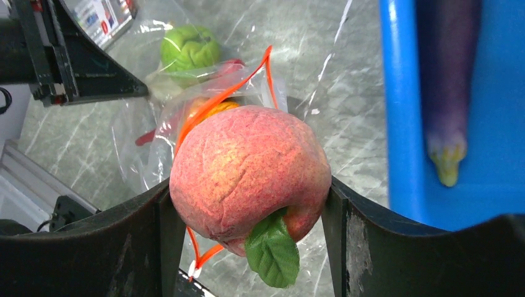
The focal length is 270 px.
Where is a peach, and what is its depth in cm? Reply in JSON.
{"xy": [250, 169], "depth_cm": 9.5}
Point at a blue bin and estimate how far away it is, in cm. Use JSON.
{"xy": [485, 196], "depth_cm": 23.0}
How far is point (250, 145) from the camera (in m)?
0.099
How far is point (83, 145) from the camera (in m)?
0.434
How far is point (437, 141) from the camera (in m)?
0.226
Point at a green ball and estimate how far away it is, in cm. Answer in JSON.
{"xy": [190, 47], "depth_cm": 28.1}
